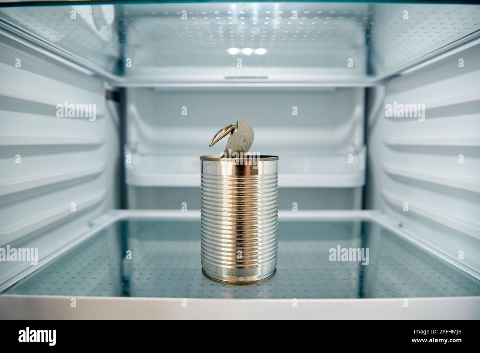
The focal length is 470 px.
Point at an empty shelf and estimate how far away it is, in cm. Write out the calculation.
Pixel: (288, 170)
Opposite edges: (127, 172), (363, 168)
Apparent span = √((363 − 127)² + (172 − 168)²) = 236 px
True span ≈ 36.6 cm
Depth = focal length × true span / apparent span = 470 × 36.6 / 236 = 72.9 cm
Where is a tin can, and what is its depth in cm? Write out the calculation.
Pixel: (239, 218)
Opposite edges: (238, 284), (239, 158)
Apparent span = √((239 − 238)² + (284 − 158)²) = 126 px
True span ≈ 12.1 cm
Depth = focal length × true span / apparent span = 470 × 12.1 / 126 = 45.1 cm
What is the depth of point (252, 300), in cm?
43.4
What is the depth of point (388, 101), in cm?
70.3
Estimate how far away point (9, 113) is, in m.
0.50
